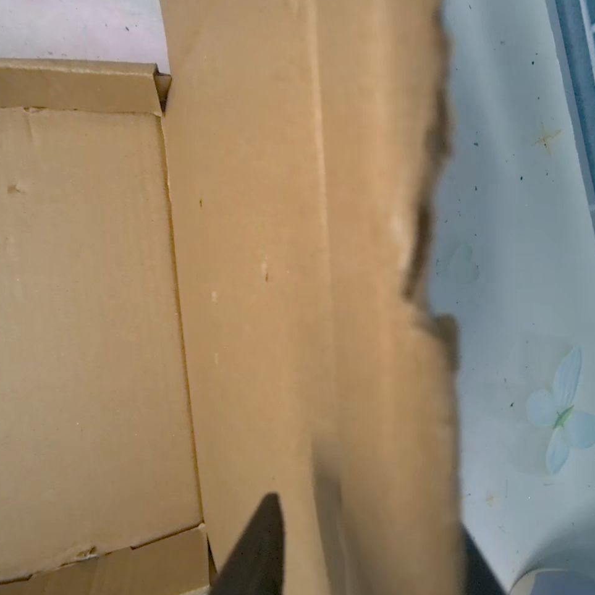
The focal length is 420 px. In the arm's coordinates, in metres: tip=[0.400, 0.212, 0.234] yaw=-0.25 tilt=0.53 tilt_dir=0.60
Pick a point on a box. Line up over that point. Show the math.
Box: pixel (100, 269)
Spot straight below the gripper: (337, 505)
Gap right in the picture: about -0.080 m
Gap up in the picture: about 0.041 m
Picture right, in the arm's axes = (cos(yaw), sin(yaw)) = (cos(-0.25), sin(-0.25)) = (0.969, -0.247)
Picture up, in the arm's axes = (-sin(yaw), cos(yaw)) = (0.247, 0.969)
Move = gap right * picture right + gap up * picture up = -0.080 * (0.969, -0.247) + 0.041 * (0.247, 0.969) = (-0.067, 0.059) m
Goal = tip + move = (0.400, 0.212) + (-0.067, 0.059) = (0.333, 0.271) m
Distance to move = sqrt((-0.067)^2 + 0.059^2) = 0.089 m
Lined up before the move (within 0.02 m)? 0.089 >= 0.02, so no
